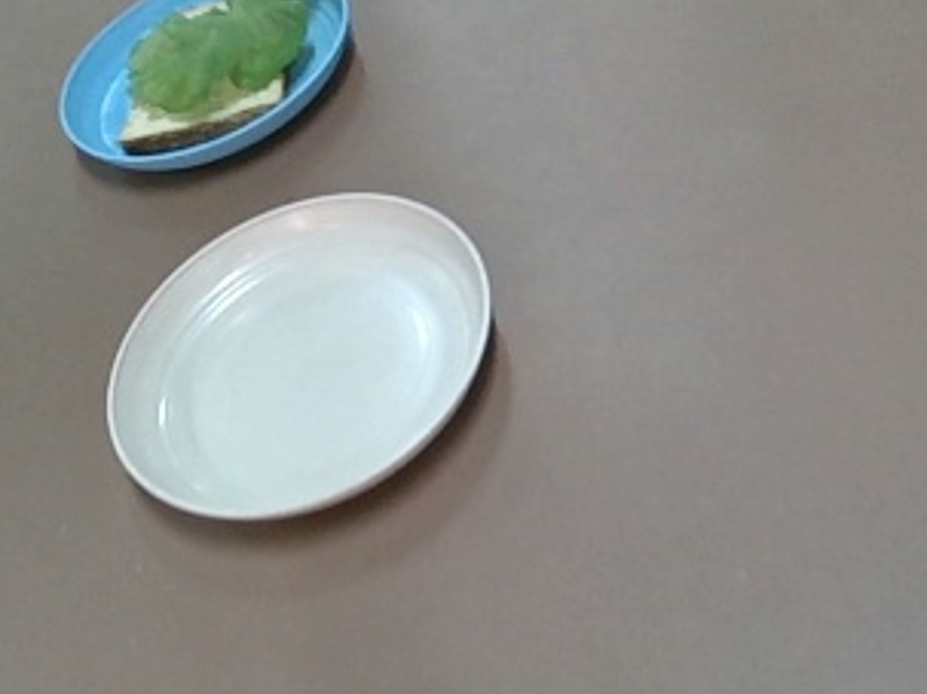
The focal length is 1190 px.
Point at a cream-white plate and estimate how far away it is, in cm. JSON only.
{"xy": [310, 347], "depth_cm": 59.8}
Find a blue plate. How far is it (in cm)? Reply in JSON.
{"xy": [99, 81], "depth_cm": 78.1}
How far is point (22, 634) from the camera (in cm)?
53.9
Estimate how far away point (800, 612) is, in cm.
45.6
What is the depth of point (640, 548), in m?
0.489
